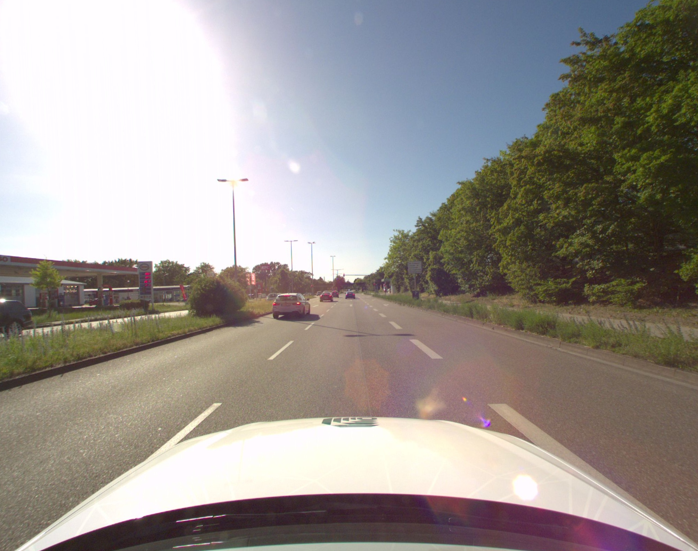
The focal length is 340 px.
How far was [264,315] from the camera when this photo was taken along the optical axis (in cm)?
2109

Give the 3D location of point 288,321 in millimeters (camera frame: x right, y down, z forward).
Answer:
(-3050, 2301, 16858)

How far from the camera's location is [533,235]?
18.8m

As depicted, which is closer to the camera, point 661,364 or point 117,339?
point 661,364

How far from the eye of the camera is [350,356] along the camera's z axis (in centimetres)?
757

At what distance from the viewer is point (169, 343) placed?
10.0 metres

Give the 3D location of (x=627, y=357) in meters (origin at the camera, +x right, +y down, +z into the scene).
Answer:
(5.37, 1.57, 6.51)

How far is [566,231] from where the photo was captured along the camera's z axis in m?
18.1

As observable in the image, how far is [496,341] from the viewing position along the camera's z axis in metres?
9.45

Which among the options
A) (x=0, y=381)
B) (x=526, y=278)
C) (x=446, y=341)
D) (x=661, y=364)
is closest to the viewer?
(x=0, y=381)

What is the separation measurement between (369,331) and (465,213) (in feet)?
61.2

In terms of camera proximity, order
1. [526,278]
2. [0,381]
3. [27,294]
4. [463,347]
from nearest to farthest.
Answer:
[0,381]
[463,347]
[526,278]
[27,294]

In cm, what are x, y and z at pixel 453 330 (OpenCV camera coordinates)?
(379, 199, 1218)

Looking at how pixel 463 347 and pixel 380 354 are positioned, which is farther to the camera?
pixel 463 347

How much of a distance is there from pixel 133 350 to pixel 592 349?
11.1 metres

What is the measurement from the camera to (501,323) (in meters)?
12.4

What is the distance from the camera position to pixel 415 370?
6.27 metres

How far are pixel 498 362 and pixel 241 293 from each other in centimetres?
1589

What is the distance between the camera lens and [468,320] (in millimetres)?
15254

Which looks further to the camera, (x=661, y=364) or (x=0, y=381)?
(x=661, y=364)

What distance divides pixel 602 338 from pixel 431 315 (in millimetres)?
11565

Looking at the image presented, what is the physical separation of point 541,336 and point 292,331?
26.8 ft

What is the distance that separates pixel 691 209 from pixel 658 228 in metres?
6.31
